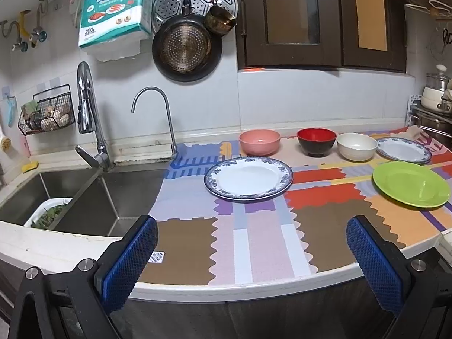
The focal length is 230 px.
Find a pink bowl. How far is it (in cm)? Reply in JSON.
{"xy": [259, 136], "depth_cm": 73.5}
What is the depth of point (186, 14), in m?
0.583
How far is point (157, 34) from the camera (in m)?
0.594
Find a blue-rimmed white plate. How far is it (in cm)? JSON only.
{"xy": [253, 178], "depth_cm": 56.0}
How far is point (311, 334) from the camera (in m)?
0.412
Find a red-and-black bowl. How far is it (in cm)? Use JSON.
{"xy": [317, 146], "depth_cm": 61.0}
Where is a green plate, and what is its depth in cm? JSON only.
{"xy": [413, 185], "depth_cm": 46.3}
